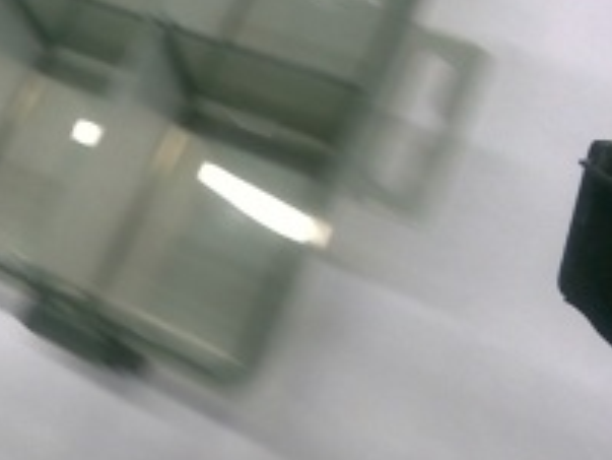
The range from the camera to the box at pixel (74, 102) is 0.18 m.
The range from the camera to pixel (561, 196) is 0.17 m.
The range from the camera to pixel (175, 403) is 0.16 m.
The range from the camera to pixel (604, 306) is 0.09 m.
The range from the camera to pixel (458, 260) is 0.17 m.
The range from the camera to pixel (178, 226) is 0.17 m.
